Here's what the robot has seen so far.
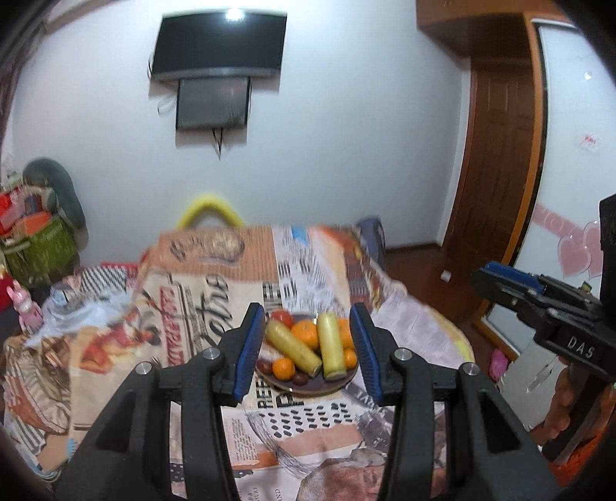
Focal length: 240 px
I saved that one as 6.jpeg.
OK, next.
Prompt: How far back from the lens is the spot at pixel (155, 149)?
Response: 1035 mm.

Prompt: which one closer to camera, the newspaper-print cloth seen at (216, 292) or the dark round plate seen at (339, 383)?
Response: The dark round plate.

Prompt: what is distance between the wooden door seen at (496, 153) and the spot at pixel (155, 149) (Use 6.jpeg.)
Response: 2451 mm.

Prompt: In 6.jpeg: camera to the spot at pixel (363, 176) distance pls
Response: 1578 mm.

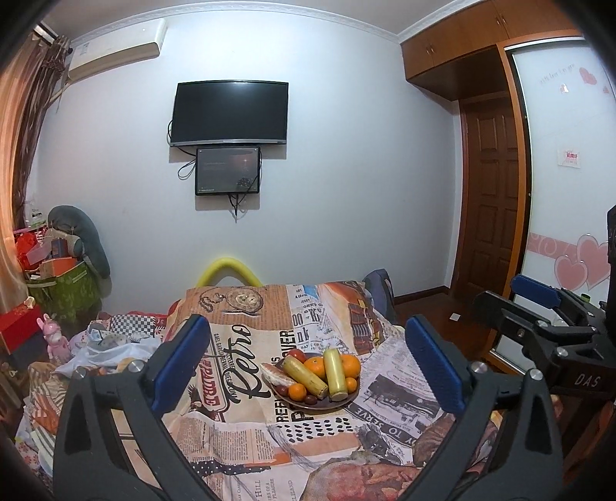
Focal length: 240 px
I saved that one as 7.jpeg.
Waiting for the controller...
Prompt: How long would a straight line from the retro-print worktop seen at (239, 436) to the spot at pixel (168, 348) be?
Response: 367 mm.

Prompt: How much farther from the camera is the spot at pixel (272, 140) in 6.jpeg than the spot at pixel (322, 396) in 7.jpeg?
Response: 866 mm.

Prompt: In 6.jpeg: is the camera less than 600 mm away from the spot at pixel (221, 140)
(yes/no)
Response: No.

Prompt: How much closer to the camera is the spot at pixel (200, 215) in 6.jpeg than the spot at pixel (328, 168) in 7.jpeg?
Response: 261 mm.

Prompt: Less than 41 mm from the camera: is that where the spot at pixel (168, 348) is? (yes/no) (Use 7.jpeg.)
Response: No.

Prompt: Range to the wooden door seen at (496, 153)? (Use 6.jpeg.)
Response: 1386 mm.

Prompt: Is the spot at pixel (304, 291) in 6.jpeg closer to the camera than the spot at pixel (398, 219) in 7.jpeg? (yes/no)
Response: Yes.

